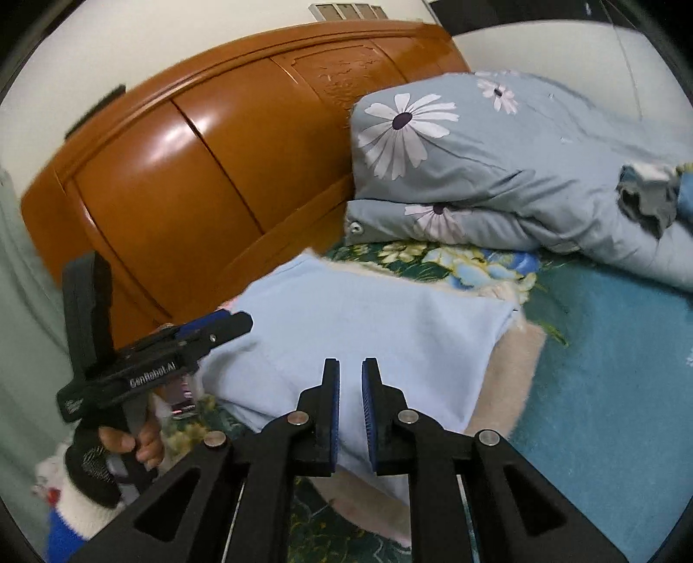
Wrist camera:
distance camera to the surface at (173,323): 44.5 cm
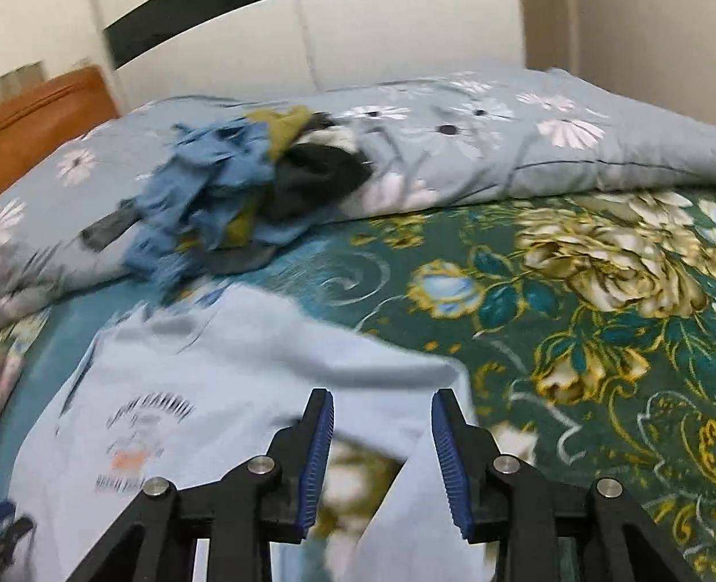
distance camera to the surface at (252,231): 43.1 cm
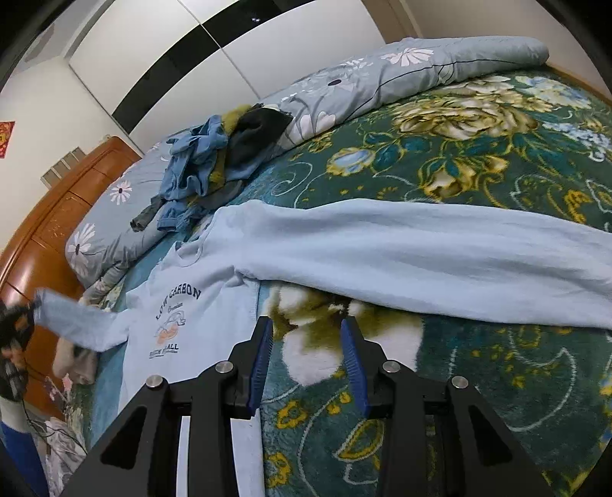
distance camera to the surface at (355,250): 18.9 cm
